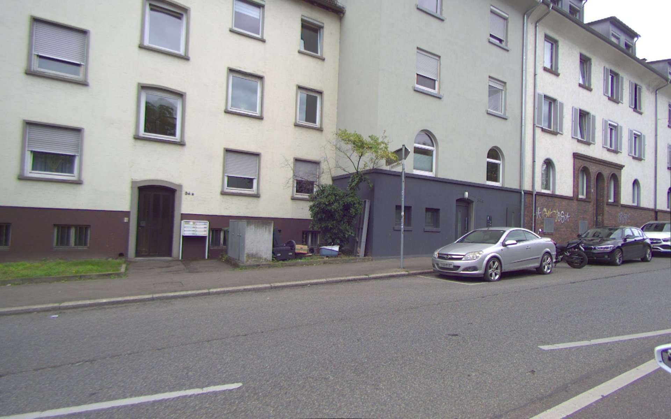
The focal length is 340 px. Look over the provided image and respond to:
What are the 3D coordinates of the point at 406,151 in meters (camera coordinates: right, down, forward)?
(2.10, -1.81, 10.61)

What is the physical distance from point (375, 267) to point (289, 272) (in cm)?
256

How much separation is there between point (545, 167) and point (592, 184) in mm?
4719

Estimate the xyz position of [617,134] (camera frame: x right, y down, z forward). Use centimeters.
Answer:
(1796, -482, 2216)

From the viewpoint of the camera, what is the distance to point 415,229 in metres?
13.3

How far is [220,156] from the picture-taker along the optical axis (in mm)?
12529

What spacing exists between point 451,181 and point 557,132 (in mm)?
8898

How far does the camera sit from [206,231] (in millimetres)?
12109

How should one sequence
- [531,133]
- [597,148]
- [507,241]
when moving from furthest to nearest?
[597,148]
[531,133]
[507,241]

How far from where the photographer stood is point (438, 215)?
1396 cm

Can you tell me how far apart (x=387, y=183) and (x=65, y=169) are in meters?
10.4

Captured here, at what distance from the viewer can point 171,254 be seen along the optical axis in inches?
460

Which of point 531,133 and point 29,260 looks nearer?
point 29,260

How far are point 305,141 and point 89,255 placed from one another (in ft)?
27.5

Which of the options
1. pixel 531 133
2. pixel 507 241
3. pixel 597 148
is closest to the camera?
pixel 507 241

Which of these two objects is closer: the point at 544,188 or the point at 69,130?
the point at 69,130

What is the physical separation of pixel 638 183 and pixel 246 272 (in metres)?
27.8

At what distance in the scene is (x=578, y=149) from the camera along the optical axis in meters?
19.8

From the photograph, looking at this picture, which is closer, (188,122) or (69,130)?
(69,130)

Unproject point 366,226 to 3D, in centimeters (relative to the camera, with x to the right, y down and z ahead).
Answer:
(101, 50, 1248)

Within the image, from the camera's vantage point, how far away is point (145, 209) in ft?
37.8

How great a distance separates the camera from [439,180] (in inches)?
548

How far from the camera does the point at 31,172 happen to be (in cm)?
996
